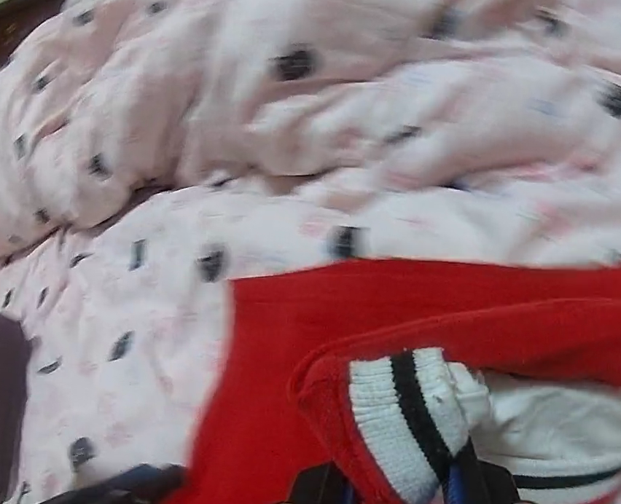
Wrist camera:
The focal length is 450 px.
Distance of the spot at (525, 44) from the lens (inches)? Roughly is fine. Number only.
11
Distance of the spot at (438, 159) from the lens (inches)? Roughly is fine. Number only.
11
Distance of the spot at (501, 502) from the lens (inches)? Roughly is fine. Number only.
3
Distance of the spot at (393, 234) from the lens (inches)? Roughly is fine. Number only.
10
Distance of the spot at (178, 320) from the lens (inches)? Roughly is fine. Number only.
14
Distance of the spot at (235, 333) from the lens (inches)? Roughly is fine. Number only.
11
